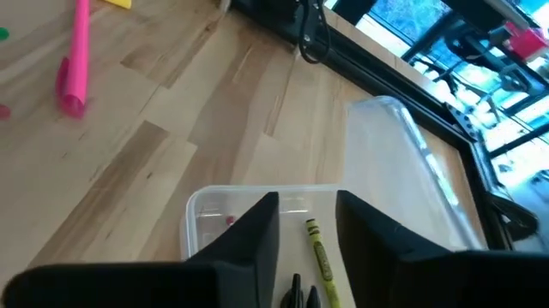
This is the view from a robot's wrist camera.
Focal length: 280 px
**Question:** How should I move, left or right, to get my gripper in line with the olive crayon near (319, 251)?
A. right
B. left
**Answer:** A.

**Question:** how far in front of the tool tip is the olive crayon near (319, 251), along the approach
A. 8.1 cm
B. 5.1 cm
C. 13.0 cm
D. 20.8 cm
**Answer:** A.

